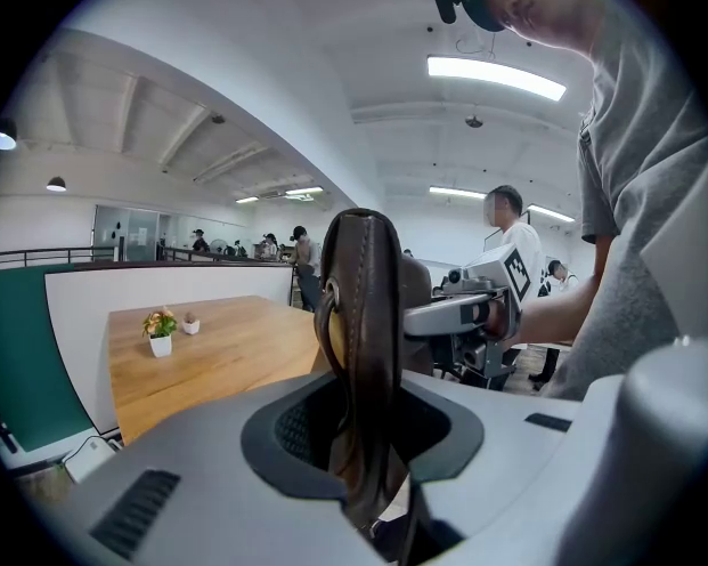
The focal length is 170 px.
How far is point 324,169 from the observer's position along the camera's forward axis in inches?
74.80

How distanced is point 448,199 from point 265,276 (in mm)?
4432

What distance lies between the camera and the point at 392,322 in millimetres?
84

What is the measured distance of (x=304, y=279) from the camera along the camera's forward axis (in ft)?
5.778

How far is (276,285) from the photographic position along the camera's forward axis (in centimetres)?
157.1

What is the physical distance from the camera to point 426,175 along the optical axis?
3.464m

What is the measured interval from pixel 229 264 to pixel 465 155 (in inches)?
160.12

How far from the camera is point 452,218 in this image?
4.030 m

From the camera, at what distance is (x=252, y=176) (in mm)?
4349

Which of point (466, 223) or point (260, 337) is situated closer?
point (260, 337)

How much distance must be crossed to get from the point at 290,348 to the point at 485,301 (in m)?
0.644

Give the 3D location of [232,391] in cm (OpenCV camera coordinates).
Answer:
(-30.5, 27.2, 33.6)

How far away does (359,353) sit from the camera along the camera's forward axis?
0.268ft

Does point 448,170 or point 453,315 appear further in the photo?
point 448,170

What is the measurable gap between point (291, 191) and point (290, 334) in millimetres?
4824

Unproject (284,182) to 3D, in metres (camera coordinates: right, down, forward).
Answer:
(-2.135, -3.088, 4.622)

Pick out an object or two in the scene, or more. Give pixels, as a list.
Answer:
- white ceiling [333, 58]

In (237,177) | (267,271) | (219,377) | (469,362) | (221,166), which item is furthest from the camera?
(237,177)
